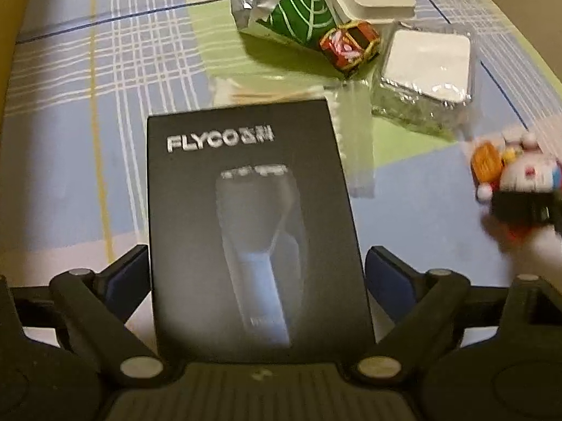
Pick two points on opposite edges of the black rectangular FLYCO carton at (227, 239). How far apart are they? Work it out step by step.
Actual span ≈ 7.2 cm
Edges: (150, 246), (354, 229)
Span in the image = √((354 − 150)² + (246 − 229)²) = 205 px
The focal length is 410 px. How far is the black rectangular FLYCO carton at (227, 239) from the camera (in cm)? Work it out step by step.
Depth = focal length × actual span ÷ span in the image = 410 × 7.2 ÷ 205 = 14.4 cm
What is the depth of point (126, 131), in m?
0.234
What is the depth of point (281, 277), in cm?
13.1
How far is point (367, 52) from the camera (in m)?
0.251
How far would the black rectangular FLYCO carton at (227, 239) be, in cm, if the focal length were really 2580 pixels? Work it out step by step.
Depth = focal length × actual span ÷ span in the image = 2580 × 7.2 ÷ 205 = 90.6 cm
